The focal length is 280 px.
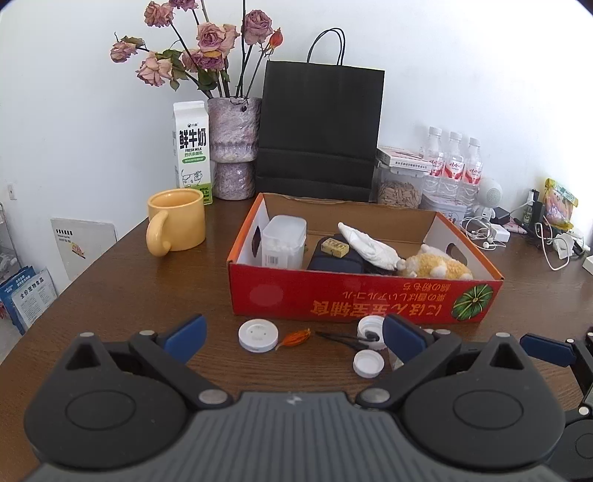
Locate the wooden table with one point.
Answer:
(130, 281)

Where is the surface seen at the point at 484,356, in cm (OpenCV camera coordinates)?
(6.2, 3.5, 7.0)

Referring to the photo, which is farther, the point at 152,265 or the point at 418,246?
the point at 418,246

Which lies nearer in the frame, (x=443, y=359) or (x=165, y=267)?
(x=443, y=359)

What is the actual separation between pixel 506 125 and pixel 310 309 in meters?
0.76

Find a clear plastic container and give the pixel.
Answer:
(283, 241)

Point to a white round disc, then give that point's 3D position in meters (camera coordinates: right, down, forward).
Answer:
(258, 335), at (-0.036, 0.088, 0.267)

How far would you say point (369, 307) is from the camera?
287 mm

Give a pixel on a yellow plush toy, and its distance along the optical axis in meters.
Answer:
(441,265), 0.297 meters

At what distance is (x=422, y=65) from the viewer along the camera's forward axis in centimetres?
52.5

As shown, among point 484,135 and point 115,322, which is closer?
point 115,322

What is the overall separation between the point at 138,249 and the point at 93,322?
0.18 meters

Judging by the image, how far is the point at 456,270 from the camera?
306mm

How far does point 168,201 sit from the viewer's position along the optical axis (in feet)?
1.45

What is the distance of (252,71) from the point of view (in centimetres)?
56.8

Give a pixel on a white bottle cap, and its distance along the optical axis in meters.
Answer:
(368, 363), 0.243 meters

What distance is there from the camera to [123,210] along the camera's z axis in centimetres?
80.1

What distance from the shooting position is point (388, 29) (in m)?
0.49

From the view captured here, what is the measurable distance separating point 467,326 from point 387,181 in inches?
14.62

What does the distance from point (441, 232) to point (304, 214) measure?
24.7 cm

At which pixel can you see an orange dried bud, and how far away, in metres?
(294,338), 0.266 metres

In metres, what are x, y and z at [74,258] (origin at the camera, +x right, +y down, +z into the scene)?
(-0.965, 0.047, 0.925)

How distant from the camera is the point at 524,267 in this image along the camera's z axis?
0.45 meters
